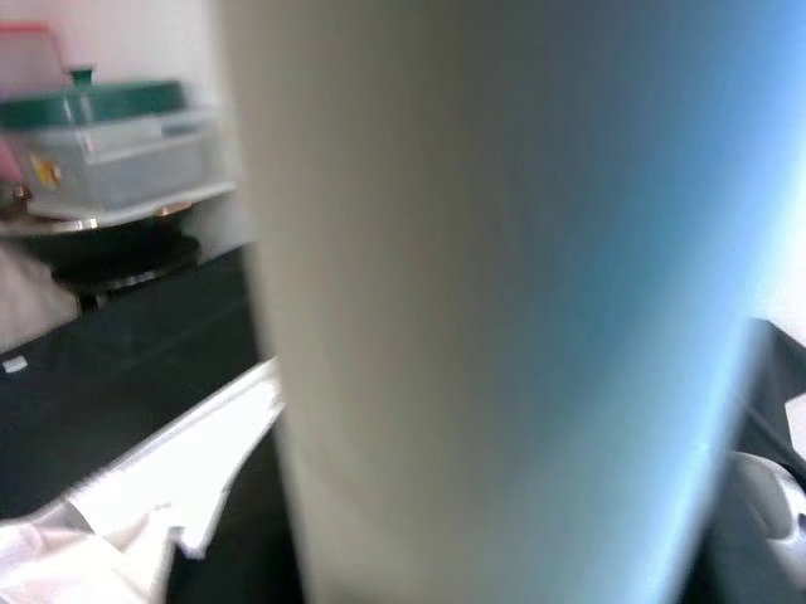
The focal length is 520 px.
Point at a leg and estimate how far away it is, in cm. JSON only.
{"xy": [504, 303], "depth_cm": 5.3}
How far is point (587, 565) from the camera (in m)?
0.07
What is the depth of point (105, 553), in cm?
32.7
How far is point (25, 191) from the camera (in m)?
0.80
